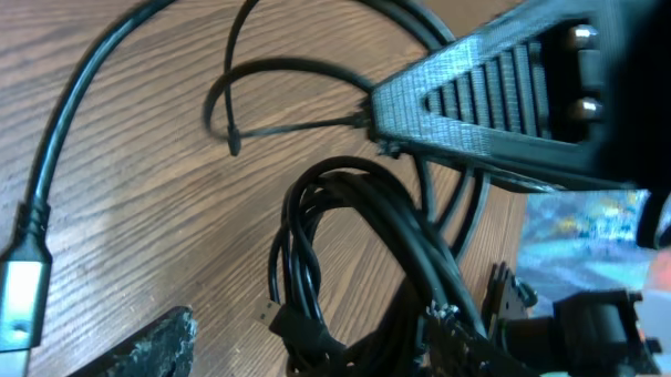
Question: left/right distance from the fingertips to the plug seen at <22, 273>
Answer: 15.0 centimetres to the left.

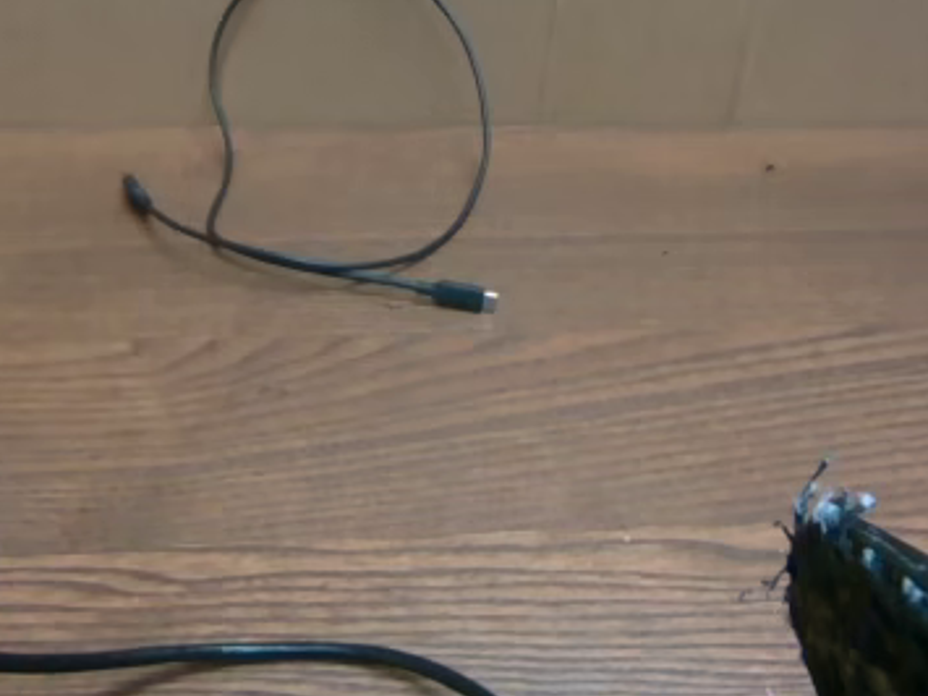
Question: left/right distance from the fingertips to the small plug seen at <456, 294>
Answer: 3.2 centimetres to the right.

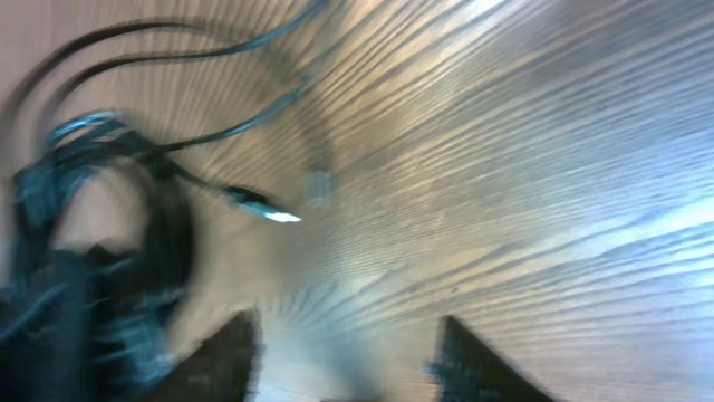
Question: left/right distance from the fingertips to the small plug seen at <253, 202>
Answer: 9.8 centimetres to the left.

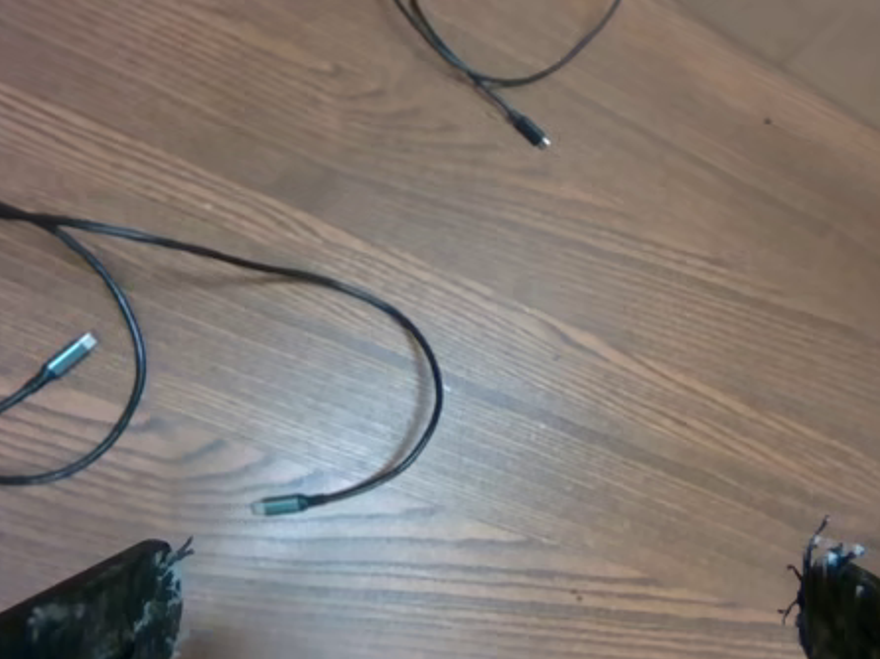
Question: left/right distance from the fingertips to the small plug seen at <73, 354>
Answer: 24.3 centimetres to the left.

